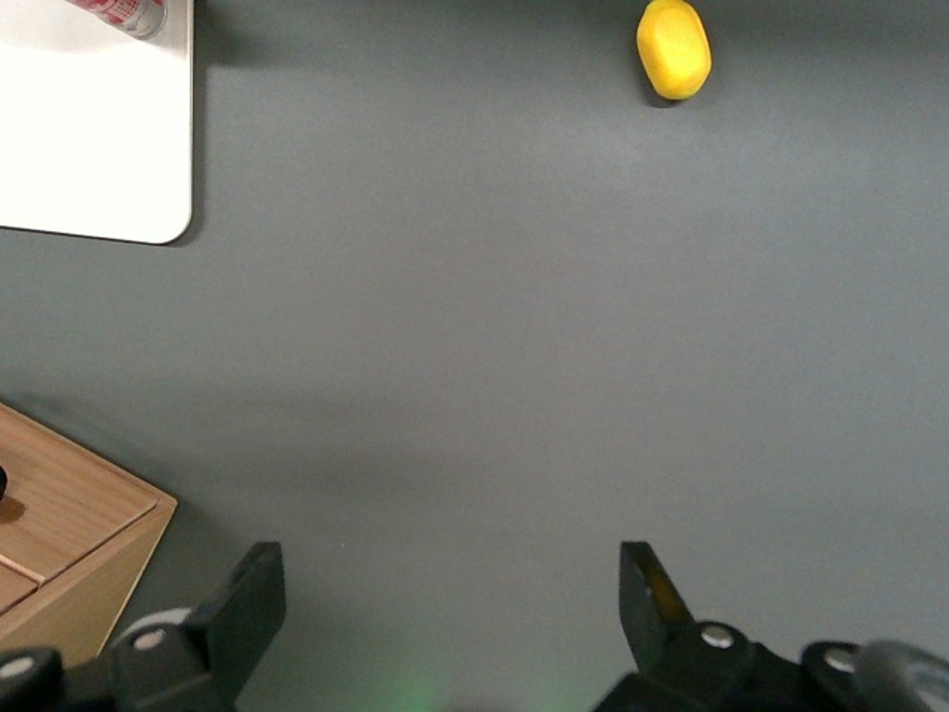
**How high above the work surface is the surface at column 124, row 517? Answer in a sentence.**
Measured up from the work surface, the surface at column 124, row 517 is at 6.6 centimeters.

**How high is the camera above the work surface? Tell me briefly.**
The lens's height over the work surface is 56.0 centimeters.

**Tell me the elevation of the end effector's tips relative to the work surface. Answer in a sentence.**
To bring its tips level with the work surface, the hand must descend 42.0 centimeters.

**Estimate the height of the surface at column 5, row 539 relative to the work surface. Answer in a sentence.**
Relative to the work surface, the height of the surface at column 5, row 539 is 15.1 centimeters.

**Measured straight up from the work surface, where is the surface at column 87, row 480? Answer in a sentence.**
Measured up from the work surface, the surface at column 87, row 480 is at 4.6 centimeters.

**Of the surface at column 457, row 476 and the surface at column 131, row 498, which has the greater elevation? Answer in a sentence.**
Of the surface at column 457, row 476 and the surface at column 131, row 498, the surface at column 131, row 498 is higher.

